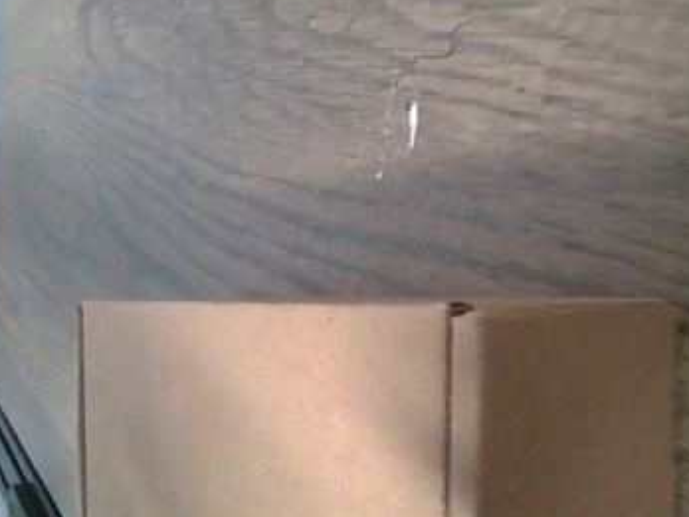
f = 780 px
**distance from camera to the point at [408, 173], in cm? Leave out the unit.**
19.6

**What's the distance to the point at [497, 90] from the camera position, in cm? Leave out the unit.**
17.1

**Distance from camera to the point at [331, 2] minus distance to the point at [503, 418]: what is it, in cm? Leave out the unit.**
12.3

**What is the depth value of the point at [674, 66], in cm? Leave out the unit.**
13.4

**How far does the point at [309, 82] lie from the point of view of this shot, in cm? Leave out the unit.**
23.7

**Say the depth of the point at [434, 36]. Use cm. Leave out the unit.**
18.9

